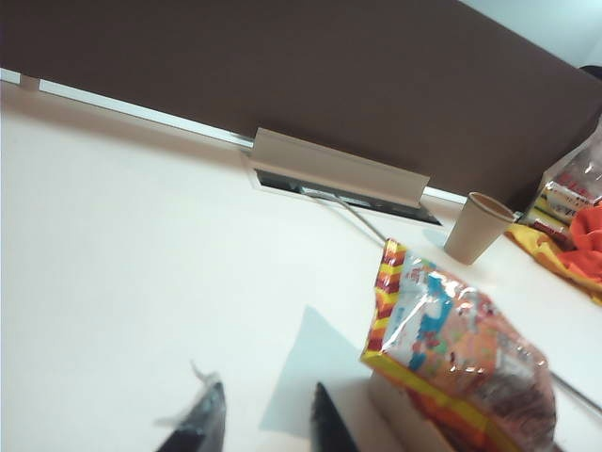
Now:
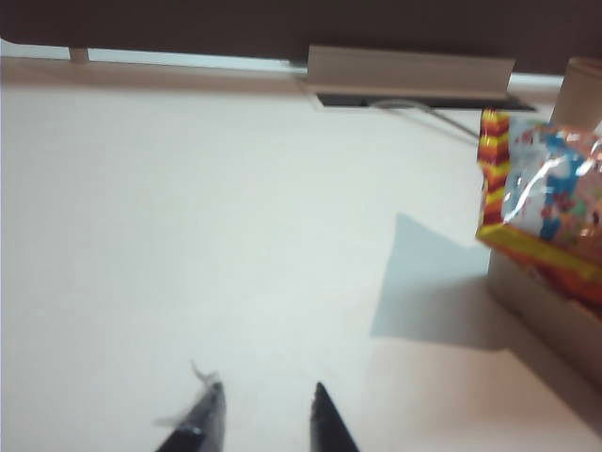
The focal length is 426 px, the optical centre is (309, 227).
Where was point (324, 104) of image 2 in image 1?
[262, 183]
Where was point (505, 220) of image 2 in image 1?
[384, 349]
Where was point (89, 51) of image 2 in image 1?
[42, 82]
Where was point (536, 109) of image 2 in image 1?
[440, 223]
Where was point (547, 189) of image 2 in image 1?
[421, 326]
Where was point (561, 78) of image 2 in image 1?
[464, 198]
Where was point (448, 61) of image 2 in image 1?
[375, 167]
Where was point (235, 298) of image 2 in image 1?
[139, 375]
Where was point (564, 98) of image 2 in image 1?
[462, 223]
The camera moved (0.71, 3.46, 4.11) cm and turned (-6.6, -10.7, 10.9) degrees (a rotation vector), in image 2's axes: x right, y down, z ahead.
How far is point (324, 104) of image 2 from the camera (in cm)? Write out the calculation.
In image 1: (262, 183)
Lens distortion: small
Corrected for the turn = (262, 183) rotated by (6.6, 10.7, -10.9) degrees = (329, 135)
Disparity in y = 135 - 104 = 31 px
Pixels from centre = 135 - 227 = -92 px
Depth = (focal length * move down - pixels from centre * move ahead) / disparity = (426 * 3.46 - (-92) * 4.11) / 31 = (1473.96 - (-378.12)) / 31 = 1852.08 / 31 = 59.7 cm
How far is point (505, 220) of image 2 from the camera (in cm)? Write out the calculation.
In image 1: (384, 349)
Lens distortion: small
Corrected for the turn = (384, 349) rotated by (6.6, 10.7, -10.9) degrees = (485, 278)
Disparity in y = 278 - 220 = 58 px
Pixels from centre = 278 - 227 = 51 px
Depth = (focal length * move down - pixels from centre * move ahead) / disparity = (426 * 3.46 - 51 * 4.11) / 58 = (1473.96 - 209.61) / 58 = 1264.35 / 58 = 21.8 cm
